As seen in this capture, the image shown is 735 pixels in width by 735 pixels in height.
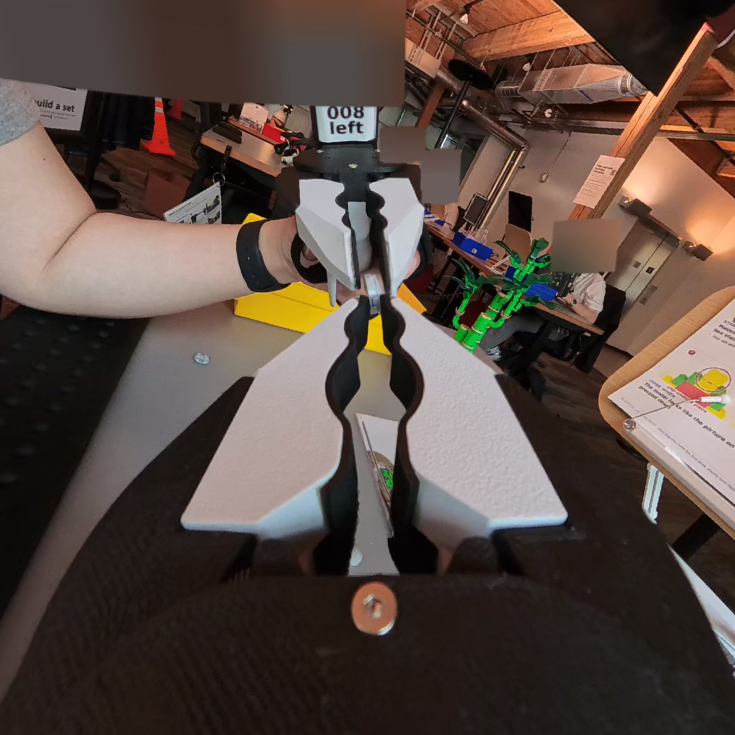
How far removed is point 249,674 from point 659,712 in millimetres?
45

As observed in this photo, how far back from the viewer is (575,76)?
13.317 ft

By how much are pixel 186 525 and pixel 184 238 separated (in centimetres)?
34.0

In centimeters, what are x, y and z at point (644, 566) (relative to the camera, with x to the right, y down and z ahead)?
(4.1, 2.9, 6.0)

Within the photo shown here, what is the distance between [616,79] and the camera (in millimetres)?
3563

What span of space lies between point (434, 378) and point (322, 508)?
4.0cm

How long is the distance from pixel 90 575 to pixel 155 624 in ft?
0.055

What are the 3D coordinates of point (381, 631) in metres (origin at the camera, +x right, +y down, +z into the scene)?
(0.002, 0.033, 0.053)

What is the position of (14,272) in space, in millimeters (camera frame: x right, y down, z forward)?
(-293, -82, 334)

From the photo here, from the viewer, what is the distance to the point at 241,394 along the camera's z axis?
3.62 inches

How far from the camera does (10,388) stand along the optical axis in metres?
0.287

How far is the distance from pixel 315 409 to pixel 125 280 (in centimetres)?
34.1

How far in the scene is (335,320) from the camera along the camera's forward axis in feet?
0.380

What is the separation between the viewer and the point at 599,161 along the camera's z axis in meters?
3.231

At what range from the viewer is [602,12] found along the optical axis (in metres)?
2.390

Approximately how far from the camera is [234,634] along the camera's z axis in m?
0.052

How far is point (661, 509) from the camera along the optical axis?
239.2cm

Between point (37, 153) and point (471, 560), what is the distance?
0.423m
